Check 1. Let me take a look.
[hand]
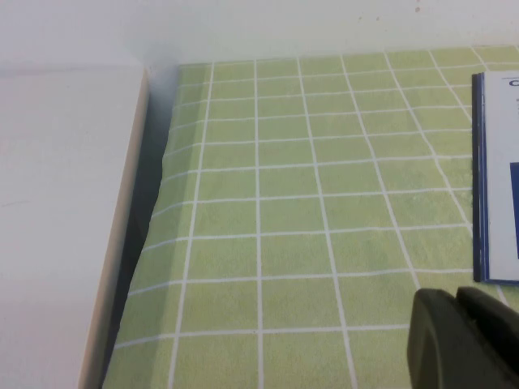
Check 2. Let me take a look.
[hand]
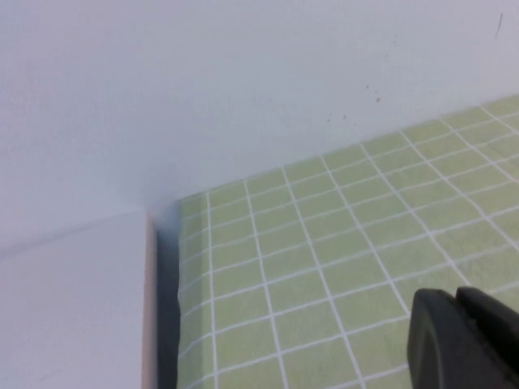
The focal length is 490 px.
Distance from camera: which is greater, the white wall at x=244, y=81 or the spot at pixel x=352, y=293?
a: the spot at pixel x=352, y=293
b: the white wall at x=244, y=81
b
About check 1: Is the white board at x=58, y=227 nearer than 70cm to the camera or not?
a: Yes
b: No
a
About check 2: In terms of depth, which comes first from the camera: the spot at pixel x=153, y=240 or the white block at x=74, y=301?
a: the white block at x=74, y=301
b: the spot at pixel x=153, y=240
a
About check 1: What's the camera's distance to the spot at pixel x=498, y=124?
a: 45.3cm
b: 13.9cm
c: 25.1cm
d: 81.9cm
a
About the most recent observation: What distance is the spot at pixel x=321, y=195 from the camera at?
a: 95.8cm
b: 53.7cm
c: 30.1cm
b
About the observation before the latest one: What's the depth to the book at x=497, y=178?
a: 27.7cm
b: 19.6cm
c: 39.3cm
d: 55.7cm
c
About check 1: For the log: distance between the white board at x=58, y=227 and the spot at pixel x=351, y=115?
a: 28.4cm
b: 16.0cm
a
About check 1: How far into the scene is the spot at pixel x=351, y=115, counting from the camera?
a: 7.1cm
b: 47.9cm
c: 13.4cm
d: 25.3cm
b
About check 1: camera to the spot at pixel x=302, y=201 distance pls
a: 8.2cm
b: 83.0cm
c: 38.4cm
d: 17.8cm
c
